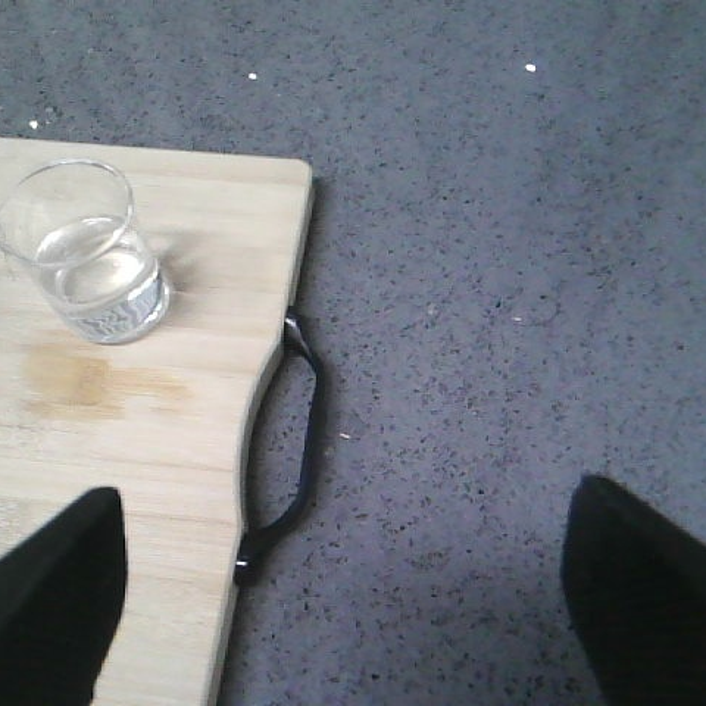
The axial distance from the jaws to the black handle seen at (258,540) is 4.6 inches.
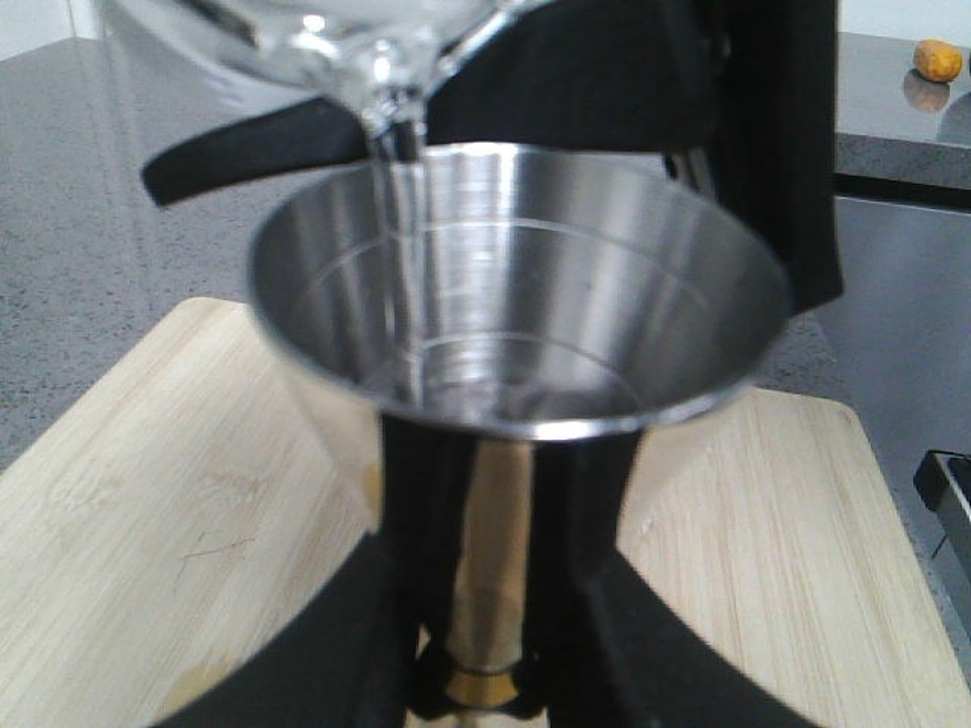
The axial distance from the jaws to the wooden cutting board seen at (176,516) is 3.6 inches.
